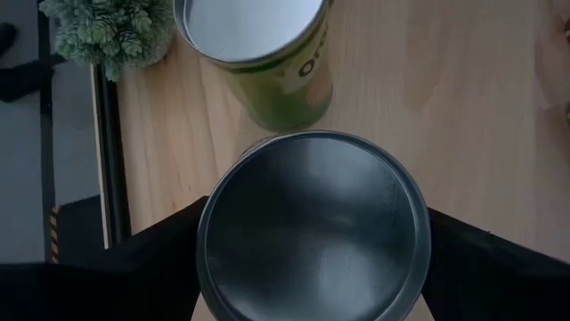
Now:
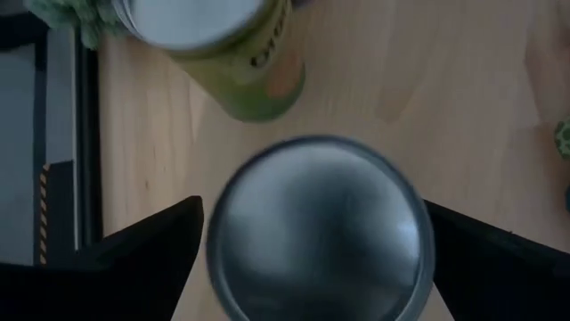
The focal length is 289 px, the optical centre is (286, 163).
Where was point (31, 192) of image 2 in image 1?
[41, 237]
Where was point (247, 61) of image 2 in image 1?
[296, 71]
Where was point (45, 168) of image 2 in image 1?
[55, 210]
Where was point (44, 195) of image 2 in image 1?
[55, 238]
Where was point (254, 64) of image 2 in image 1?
[301, 74]
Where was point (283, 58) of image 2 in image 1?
[322, 67]
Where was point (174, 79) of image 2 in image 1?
[192, 105]
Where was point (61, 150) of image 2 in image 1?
[71, 191]
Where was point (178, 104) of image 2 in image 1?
[198, 128]
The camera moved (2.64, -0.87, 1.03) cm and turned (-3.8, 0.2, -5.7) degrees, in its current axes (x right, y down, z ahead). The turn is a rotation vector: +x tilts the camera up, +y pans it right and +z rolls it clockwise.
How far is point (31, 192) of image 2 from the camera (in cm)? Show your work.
In image 1: (41, 237)
Lens distortion: small
Without the rotation = (41, 237) rotated by (3.8, -0.2, 5.7) degrees = (37, 193)
Parallax in x = 37 - 31 = 6 px, too small to triangulate
Depth by eye ≈ 154.5 cm
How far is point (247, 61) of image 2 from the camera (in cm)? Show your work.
In image 1: (296, 71)
Lens distortion: small
Without the rotation = (296, 71) rotated by (3.8, -0.2, 5.7) degrees = (305, 51)
Parallax in x = 305 - 247 = 58 px
Pixels from centre = 305 - 286 = 19 px
Depth = (focal length * move right - pixels from centre * move ahead) / parallax = (289 * 2.64 - 19 * 1.03) / 58 = (762.96 - 19.57) / 58 = 743.39 / 58 = 12.8 cm
